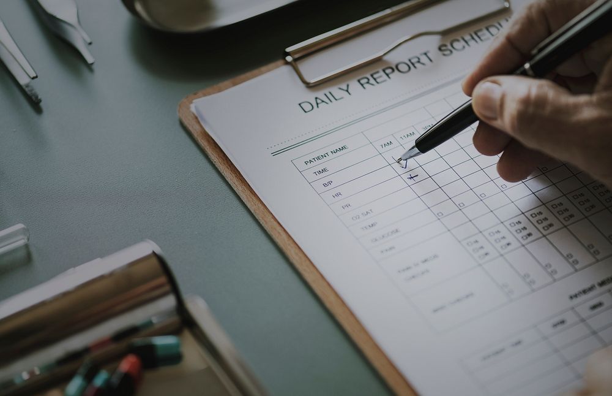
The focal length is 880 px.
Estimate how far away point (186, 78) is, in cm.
41.7
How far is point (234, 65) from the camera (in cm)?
42.1
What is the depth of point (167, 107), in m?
0.404
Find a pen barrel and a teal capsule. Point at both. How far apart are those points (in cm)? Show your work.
Pen barrel: pixel (447, 127), depth ≈ 35.5 cm
Teal capsule: pixel (157, 350), depth ≈ 30.0 cm
Gap in the image plane ≈ 13.4 cm
Depth gap = 35.5 − 30.0 = 5.5 cm
Total distance = √(gap in the image plane² + depth gap²) = √(13.4² + 5.5²) = 14.5 cm
